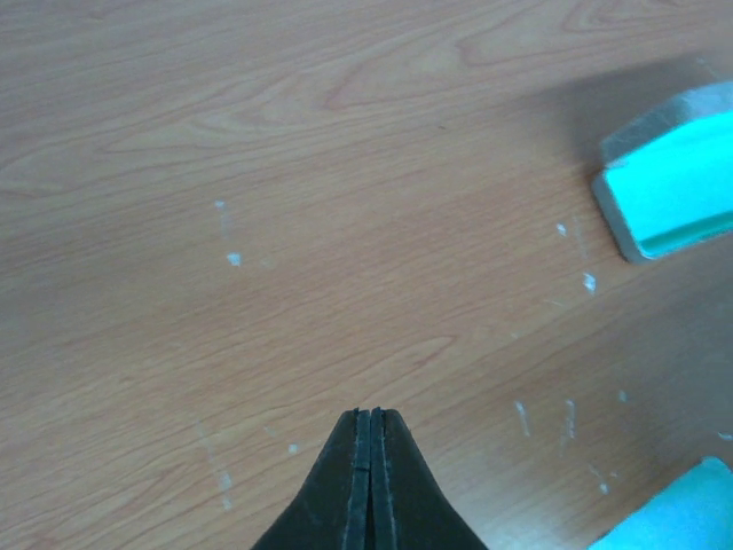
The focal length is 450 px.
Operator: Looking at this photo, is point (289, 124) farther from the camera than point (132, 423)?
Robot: Yes
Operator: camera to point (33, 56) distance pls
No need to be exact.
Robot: ~10 inches
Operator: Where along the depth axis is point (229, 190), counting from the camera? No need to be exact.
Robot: ~10 inches
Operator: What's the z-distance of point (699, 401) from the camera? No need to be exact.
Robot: ~11 inches
